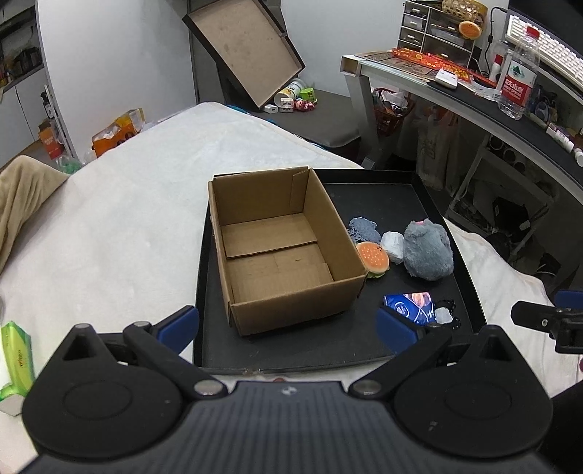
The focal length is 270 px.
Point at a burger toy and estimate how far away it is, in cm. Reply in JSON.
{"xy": [372, 256], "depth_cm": 38.8}
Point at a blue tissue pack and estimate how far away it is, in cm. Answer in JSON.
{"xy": [411, 302], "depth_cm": 34.6}
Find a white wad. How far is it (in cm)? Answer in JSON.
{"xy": [392, 246], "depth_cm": 40.4}
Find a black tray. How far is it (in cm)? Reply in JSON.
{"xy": [383, 190], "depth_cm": 52.5}
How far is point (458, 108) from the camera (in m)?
0.38
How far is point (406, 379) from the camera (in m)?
0.06
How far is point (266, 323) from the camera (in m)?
0.30
